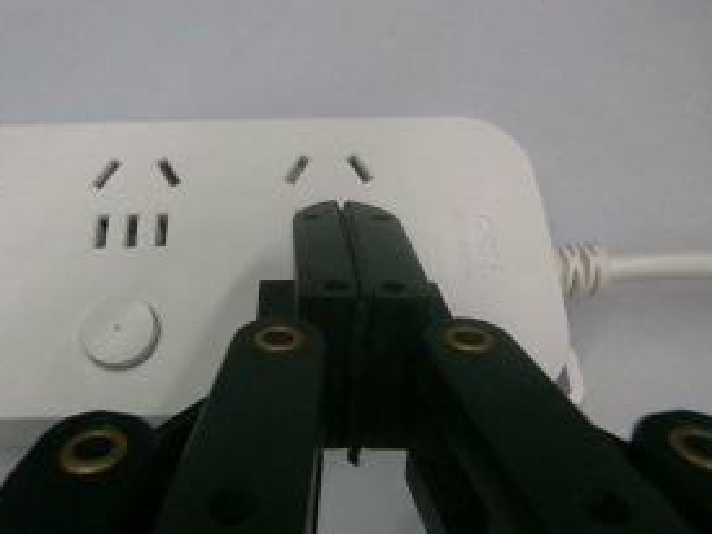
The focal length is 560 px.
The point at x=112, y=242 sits 0.11 meters from the camera.
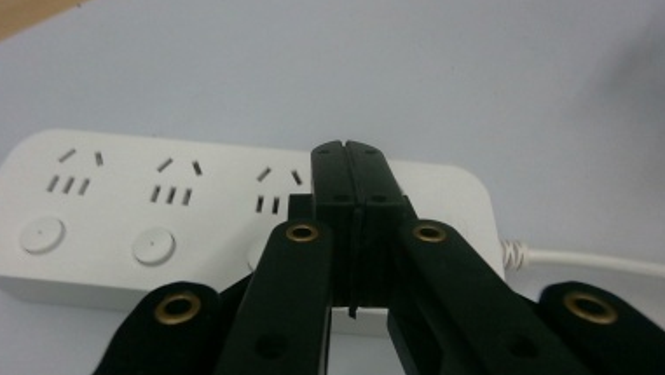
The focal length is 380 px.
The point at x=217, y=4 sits 0.27 meters from the camera.
